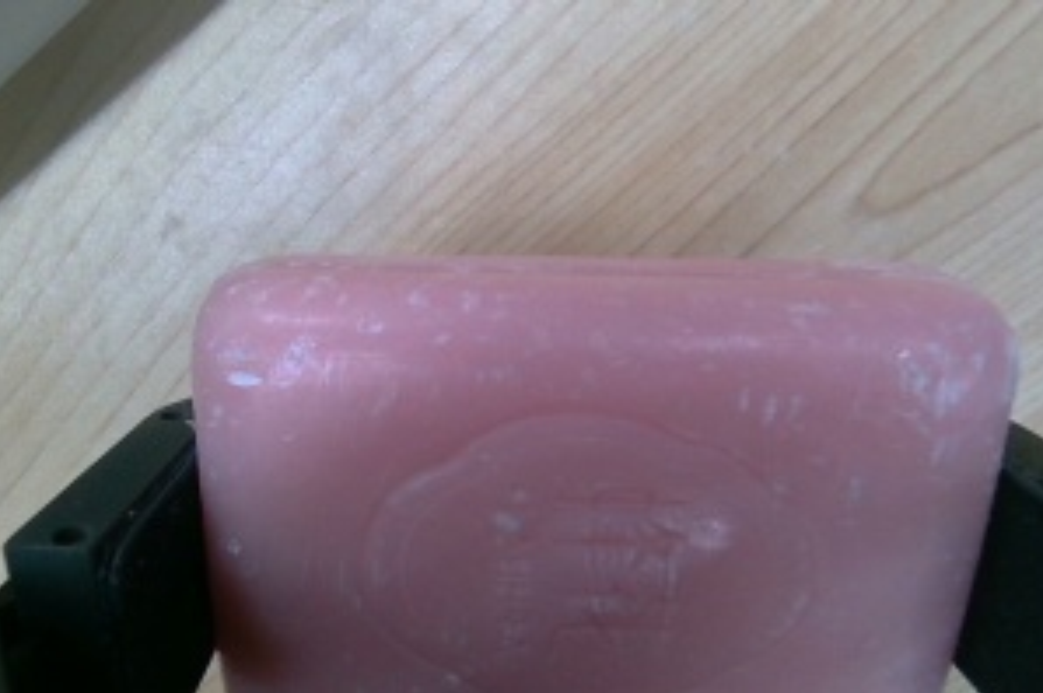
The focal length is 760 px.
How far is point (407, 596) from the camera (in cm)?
7.4
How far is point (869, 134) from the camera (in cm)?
11.8
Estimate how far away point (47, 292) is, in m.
0.128
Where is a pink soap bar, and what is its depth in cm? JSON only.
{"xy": [600, 481], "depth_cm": 6.9}
